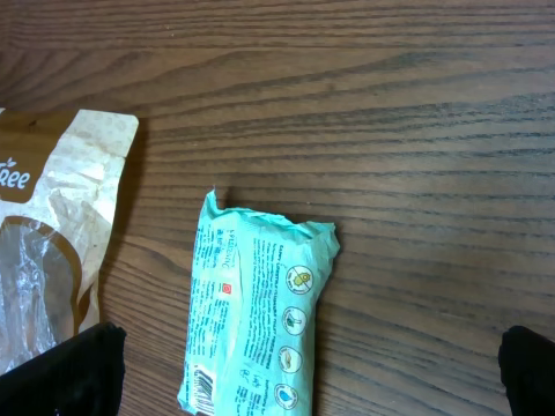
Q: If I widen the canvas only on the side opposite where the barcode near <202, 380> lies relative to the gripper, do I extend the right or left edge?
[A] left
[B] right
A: [B] right
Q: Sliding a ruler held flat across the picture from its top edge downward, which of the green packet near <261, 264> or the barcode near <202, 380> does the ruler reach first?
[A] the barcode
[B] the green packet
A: [B] the green packet
